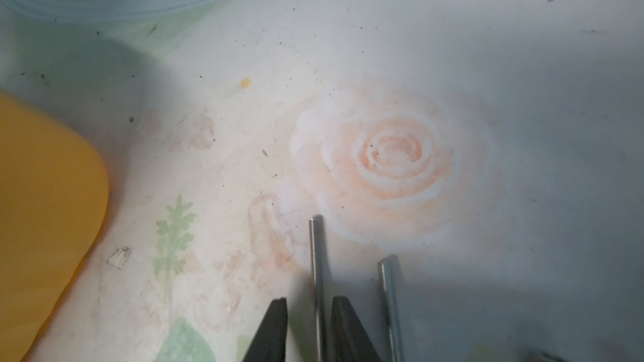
<question>Align with the shallow yellow-orange plastic storage box @ x=26, y=173: left or right?
A) right
B) left</question>
<answer>B</answer>
<question>Distance from the jaw tips to the shallow yellow-orange plastic storage box @ x=26, y=173 along the approach axis?
A) 3.3 cm
B) 1.9 cm</question>
<answer>B</answer>
<question>how much up/down does the arm need to go, in the tool frame, to face the shallow yellow-orange plastic storage box @ x=26, y=173 straight on
A) up by 4.4 cm
B) down by 4.4 cm</question>
<answer>A</answer>
